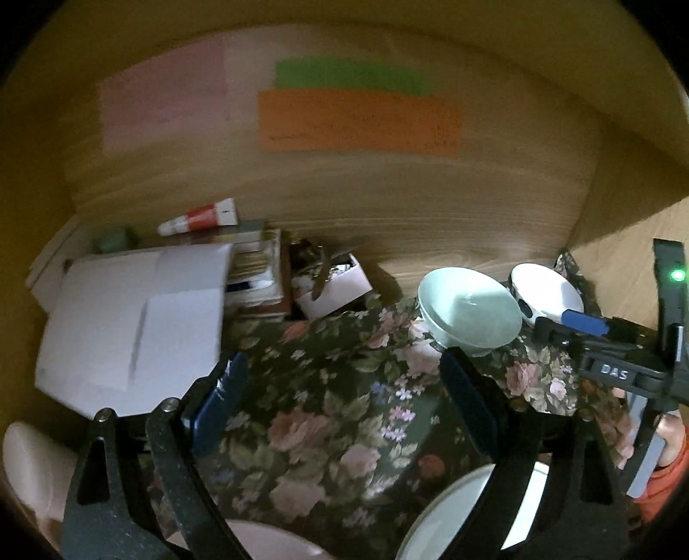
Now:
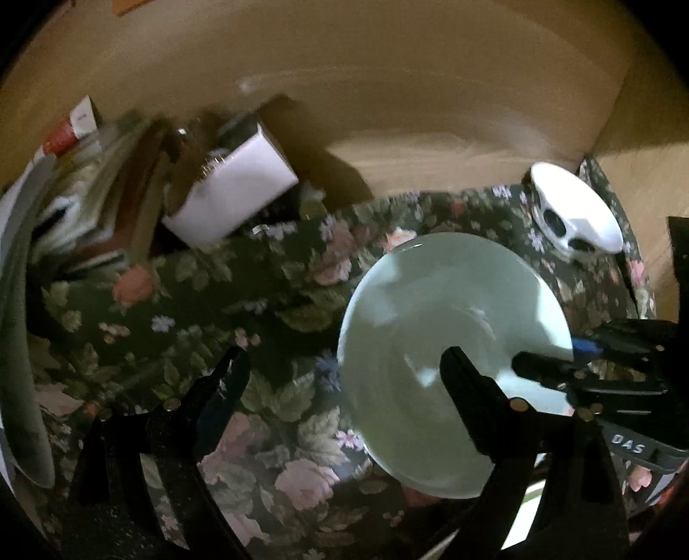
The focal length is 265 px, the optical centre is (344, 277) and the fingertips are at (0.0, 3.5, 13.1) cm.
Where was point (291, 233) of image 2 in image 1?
[366, 316]
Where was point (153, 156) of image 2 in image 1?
[285, 256]
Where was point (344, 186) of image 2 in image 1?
[389, 290]
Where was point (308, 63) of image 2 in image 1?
[377, 214]
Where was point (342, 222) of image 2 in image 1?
[389, 312]
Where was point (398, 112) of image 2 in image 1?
[423, 244]
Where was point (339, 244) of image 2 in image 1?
[386, 324]
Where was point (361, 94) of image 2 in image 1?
[403, 234]
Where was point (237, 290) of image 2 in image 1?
[337, 342]
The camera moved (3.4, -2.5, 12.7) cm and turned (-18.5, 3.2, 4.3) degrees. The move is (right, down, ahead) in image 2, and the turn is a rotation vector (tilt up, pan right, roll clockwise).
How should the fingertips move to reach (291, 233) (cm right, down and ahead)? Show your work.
Match in image 1: (366, 316)
Lens distortion: small
With the camera's turn undone = (366, 316) rotated by (18.5, -3.2, -4.3) degrees = (351, 229)
Disparity in x = 351 - 291 = 60 px
Pixels from centre = 351 - 344 = 7 px
Depth = (focal length · move right - pixels from centre · move ahead) / disparity = (265 · 3.4 - 7 · 12.7) / 60 = (901 - 88.9) / 60 = 812.1 / 60 = 13.5 cm
Right of the camera = (x - centre x) · depth / focal length = (291 - 344) · 13.5 / 265 = -2.7 cm
Down from the camera = (y - centre y) · depth / focal length = (233 - 277) · 13.5 / 265 = -2.2 cm
From the fingertips = (right, down, depth) - fingertips = (-2.7, -2.2, 13.5) - (0.0, 3.5, 13.1) = (-2.7, -5.7, 0.4) cm
If I closed now, would that point be between the fingertips? no
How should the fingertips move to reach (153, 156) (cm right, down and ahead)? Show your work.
Match in image 1: (285, 256)
Lens distortion: too large to triangulate
Depth by eye ≈ 11.1 cm
Right of the camera ≈ -11.1 cm
Down from the camera ≈ -7.0 cm
From the fingertips = (right, down, depth) - fingertips = (-11.1, -7.0, 11.1) - (0.0, 3.5, 13.1) = (-11.1, -10.5, -2.0) cm
If I closed now, would that point be between the fingertips? no
